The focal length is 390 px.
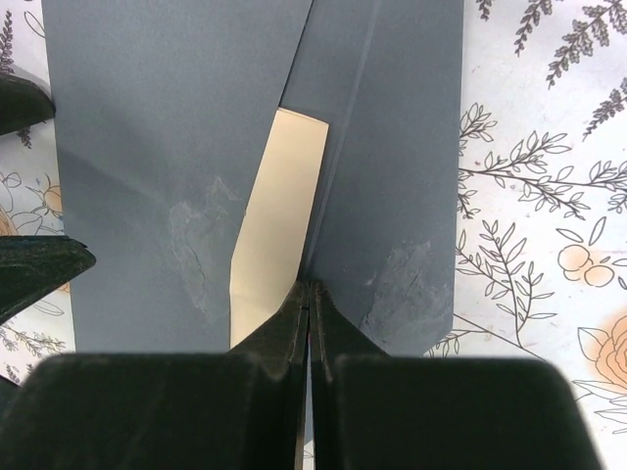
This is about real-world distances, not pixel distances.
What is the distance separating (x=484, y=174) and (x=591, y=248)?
4.2 centimetres

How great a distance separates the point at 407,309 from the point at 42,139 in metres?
0.16

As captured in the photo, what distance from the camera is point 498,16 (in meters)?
0.10

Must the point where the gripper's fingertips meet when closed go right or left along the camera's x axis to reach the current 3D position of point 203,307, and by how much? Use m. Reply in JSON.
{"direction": "left", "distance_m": 0.048}

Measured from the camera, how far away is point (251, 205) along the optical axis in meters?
0.14

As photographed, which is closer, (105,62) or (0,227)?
(105,62)

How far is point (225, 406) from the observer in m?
0.03

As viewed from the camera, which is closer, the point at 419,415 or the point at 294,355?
the point at 419,415

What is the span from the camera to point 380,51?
0.359 feet

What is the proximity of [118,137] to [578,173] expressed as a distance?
15.6 centimetres

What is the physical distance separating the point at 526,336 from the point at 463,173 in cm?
6.7

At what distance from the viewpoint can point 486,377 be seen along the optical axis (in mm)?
33

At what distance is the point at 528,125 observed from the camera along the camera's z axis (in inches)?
4.31

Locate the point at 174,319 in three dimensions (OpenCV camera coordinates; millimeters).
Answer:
(-66, 38, 182)

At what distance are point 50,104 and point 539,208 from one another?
17.6 cm

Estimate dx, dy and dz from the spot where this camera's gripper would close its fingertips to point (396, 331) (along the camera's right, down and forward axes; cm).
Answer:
(3.4, 1.7, 0.2)

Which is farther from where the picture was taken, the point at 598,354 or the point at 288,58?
the point at 598,354

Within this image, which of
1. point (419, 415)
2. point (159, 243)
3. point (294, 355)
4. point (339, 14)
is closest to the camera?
point (419, 415)

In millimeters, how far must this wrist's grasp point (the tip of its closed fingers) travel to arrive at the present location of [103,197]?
94

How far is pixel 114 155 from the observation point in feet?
0.48

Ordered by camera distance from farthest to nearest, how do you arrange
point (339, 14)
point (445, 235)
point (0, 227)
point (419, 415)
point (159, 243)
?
point (0, 227) > point (159, 243) > point (445, 235) > point (339, 14) > point (419, 415)

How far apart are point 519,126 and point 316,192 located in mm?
64

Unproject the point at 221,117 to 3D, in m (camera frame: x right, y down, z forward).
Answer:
(-0.031, -0.041, 0.129)

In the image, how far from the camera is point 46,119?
0.488 ft

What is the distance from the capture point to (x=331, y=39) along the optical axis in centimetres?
11.1

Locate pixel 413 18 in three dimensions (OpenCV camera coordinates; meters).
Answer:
(0.027, -0.060, 0.104)

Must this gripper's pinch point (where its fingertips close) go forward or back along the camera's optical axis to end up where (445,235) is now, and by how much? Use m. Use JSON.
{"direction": "back", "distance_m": 0.020}
